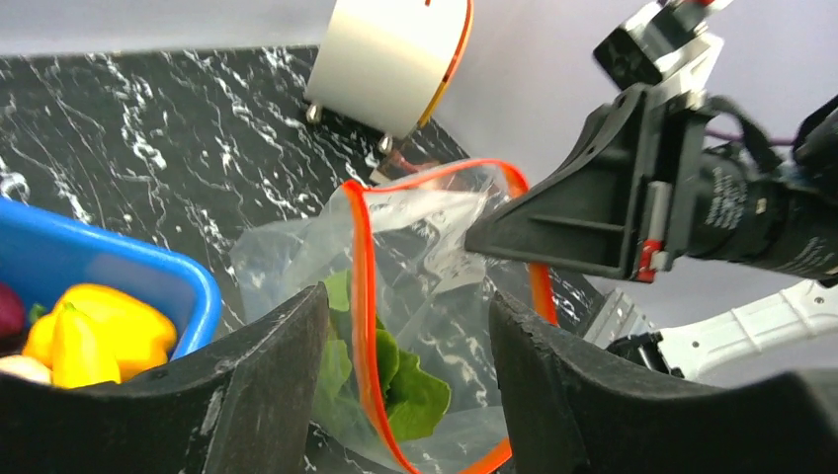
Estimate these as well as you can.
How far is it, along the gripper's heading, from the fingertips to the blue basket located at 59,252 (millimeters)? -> 101
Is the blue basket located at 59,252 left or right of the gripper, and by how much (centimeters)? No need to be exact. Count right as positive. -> -25
